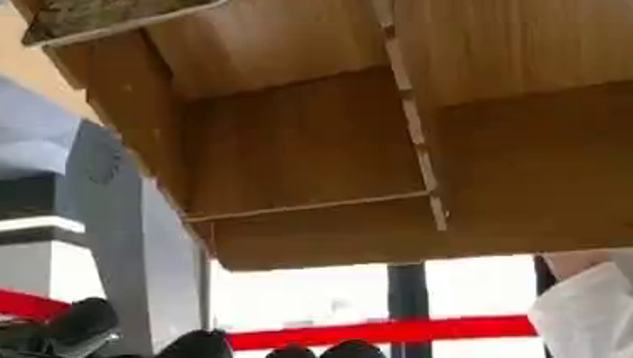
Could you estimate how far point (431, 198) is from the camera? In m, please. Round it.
0.27
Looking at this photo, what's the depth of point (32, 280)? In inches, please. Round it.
124
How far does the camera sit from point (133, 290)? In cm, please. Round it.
134
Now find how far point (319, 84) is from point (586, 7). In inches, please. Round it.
4
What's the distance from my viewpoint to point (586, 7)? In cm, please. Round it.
26
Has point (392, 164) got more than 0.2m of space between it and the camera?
Yes.
